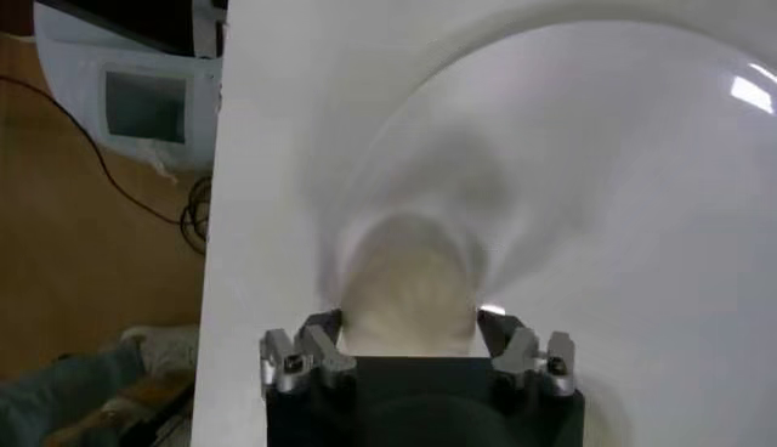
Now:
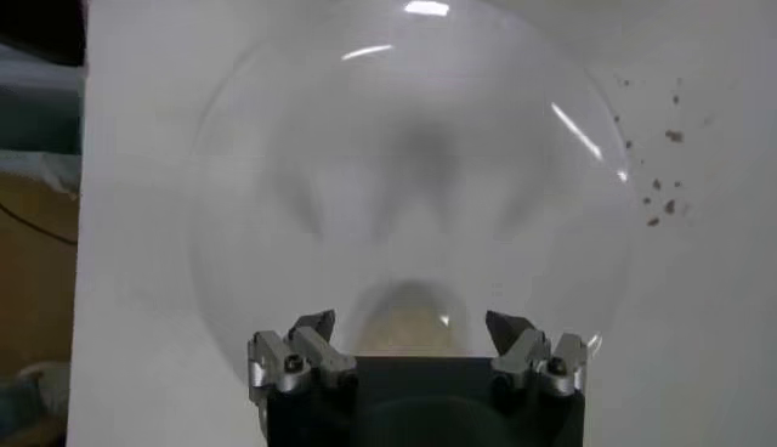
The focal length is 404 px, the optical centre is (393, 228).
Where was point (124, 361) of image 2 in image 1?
[243, 414]
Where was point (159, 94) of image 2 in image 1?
[292, 133]
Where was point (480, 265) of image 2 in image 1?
[646, 357]
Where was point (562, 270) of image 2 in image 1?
[757, 376]
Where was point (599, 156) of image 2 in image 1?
out of view
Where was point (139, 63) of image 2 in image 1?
[272, 98]
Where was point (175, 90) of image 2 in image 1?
[308, 129]
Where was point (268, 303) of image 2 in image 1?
hidden
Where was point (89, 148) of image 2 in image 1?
[217, 190]
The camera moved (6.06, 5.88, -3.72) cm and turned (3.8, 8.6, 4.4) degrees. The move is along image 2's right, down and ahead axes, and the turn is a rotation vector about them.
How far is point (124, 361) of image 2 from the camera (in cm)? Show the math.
Same point in image 1: (243, 414)
Lens distortion: small
Without the rotation = (243, 414) rotated by (-3.8, -8.6, -4.4) degrees = (180, 477)
Shift in y = 477 - 361 = 116 px
Pixels from centre = 477 - 228 = 249 px
Depth = (focal length · move down - pixels from centre · move ahead) / shift = (404 · 5.88 - 249 · (-3.72)) / 116 = (2375.52 - (-926.28)) / 116 = 3301.8 / 116 = 28.5 cm
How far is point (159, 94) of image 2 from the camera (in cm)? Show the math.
Same point in image 1: (292, 133)
Lens distortion: small
Without the rotation = (292, 133) rotated by (-3.8, -8.6, -4.4) degrees = (220, 167)
Shift in y = 167 - 94 = 73 px
Pixels from centre = 167 - 228 = -61 px
Depth = (focal length · move down - pixels from centre · move ahead) / shift = (404 · 5.88 - (-61) · (-3.72)) / 73 = (2375.52 - 226.92) / 73 = 2148.6 / 73 = 29.4 cm
